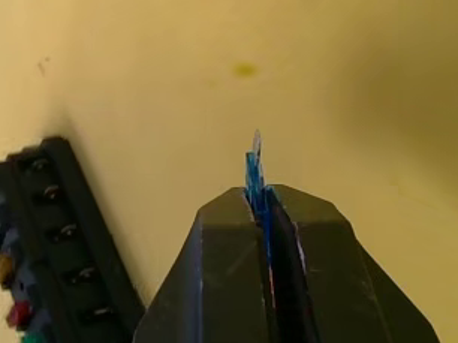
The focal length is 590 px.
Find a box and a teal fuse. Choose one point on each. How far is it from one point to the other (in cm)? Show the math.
Box: pixel (53, 270), depth ≈ 20.2 cm
Teal fuse: pixel (252, 167), depth ≈ 10.7 cm
Gap across the image ≈ 7.2 cm
Depth gap = 20.2 - 10.7 = 9.5 cm
Straight-line distance = √(gap across the image² + depth gap²) = √(7.2² + 9.5²) = 11.9 cm
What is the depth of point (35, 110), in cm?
24.6
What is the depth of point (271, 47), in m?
0.120
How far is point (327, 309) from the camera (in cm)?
6.6
